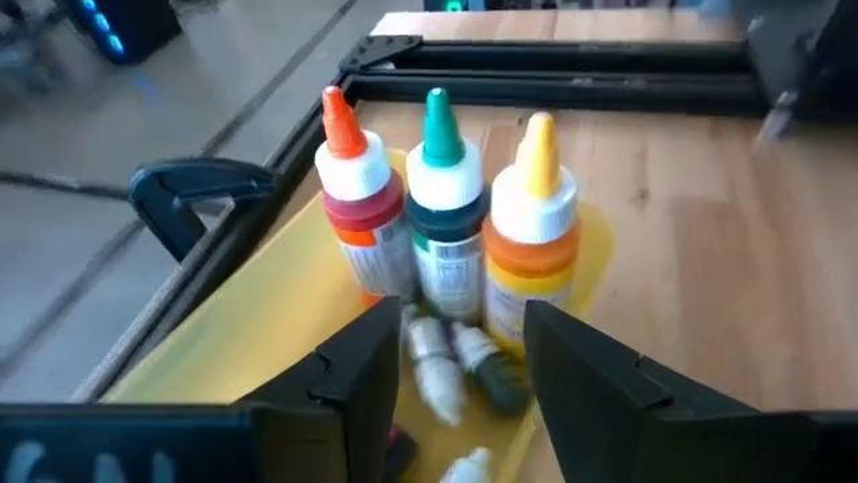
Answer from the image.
Which way should the end effector shift to line up with the tray at (241, 322), left or right? Answer: Hmm, left.
How far ahead of the fingertips is the tray at (241, 322), measured along the gripper's pointing direction? Round it. Answer: It's 3 inches.
